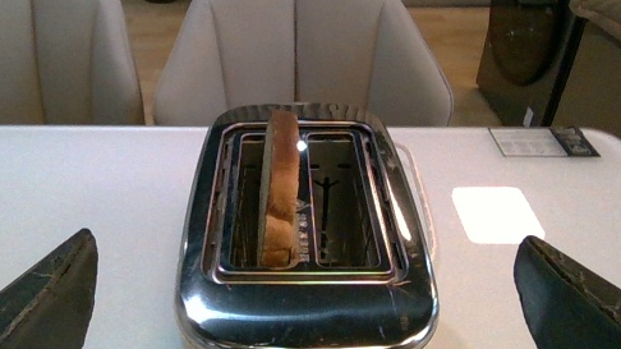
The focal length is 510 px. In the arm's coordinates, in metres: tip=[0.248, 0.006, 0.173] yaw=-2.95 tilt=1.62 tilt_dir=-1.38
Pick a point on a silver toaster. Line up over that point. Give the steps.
Silver toaster: at (303, 295)
Going straight down, the gripper lands: below the picture
Offset right in the picture ≈ 0.009 m
Offset up in the picture ≈ 0.132 m
Picture right, in the arm's axes = (cos(yaw), sin(yaw)) = (cos(-2.95), sin(-2.95)) = (-0.982, -0.190)
Picture up, in the arm's axes = (-sin(yaw), cos(yaw)) = (0.190, -0.982)
Move = offset right × picture right + offset up × picture up = 0.009 × (-0.982, -0.190) + 0.132 × (0.190, -0.982) = (0.016, -0.131) m
Goal = tip + move = (0.248, 0.006) + (0.016, -0.131) = (0.264, -0.125) m
Length of the move = √(0.016² + (-0.131)²) = 0.132 m
Lined up already (within 0.02 m)? 0.132 ≥ 0.02, so no
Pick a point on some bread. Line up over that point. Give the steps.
Bread: at (280, 182)
Going straight down, the gripper lands: below the picture
Offset right in the picture ≈ -0.002 m
Offset up in the picture ≈ 0.191 m
Picture right, in the arm's axes = (cos(yaw), sin(yaw)) = (cos(-2.95), sin(-2.95)) = (-0.982, -0.190)
Picture up, in the arm's axes = (-sin(yaw), cos(yaw)) = (0.190, -0.982)
Move = offset right × picture right + offset up × picture up = -0.002 × (-0.982, -0.190) + 0.191 × (0.190, -0.982) = (0.038, -0.187) m
Goal = tip + move = (0.248, 0.006) + (0.038, -0.187) = (0.286, -0.181) m
Length of the move = √(0.038² + (-0.187)²) = 0.191 m
Lined up already (within 0.02 m)? 0.191 ≥ 0.02, so no
